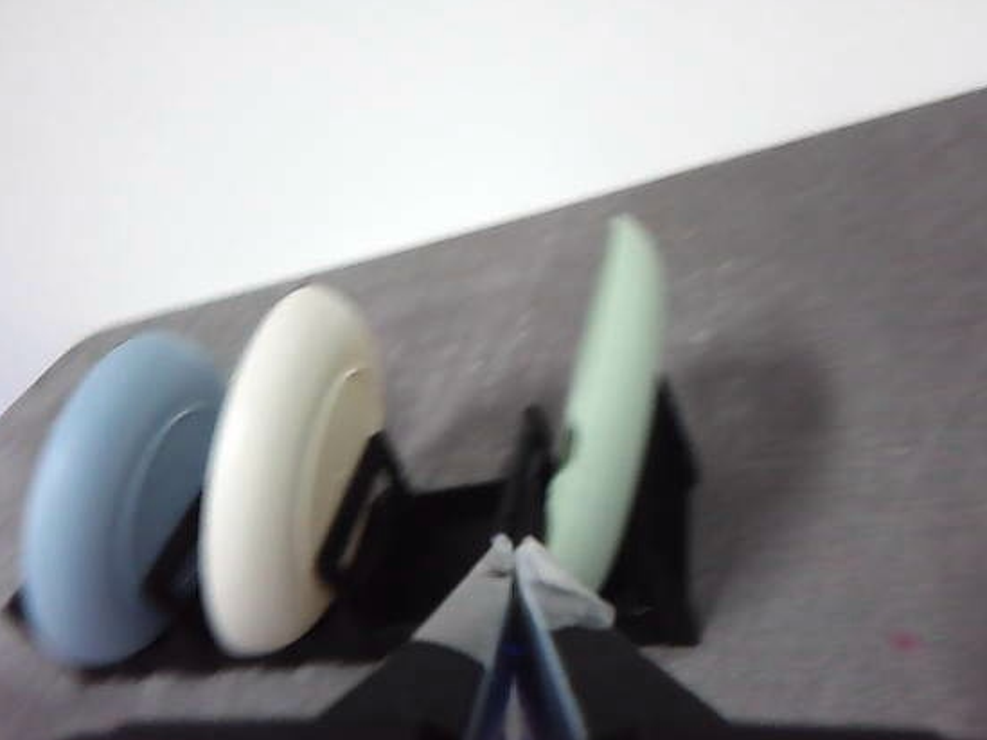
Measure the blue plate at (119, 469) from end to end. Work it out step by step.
Actual size ≈ 18.0 cm
Endpoints: (71, 662), (154, 333)
Apparent size = √((154 - 71)² + (662 - 333)²) = 339 px
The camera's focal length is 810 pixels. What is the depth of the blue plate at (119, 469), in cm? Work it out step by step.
Depth = focal length · actual size / apparent size = 810 · 18.0 / 339 = 43.0 cm
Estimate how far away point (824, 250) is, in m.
0.571
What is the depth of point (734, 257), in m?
0.608
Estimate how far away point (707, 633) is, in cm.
38.1
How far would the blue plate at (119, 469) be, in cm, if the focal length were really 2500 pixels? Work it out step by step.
Depth = focal length · actual size / apparent size = 2500 · 18.0 / 339 = 132.7 cm
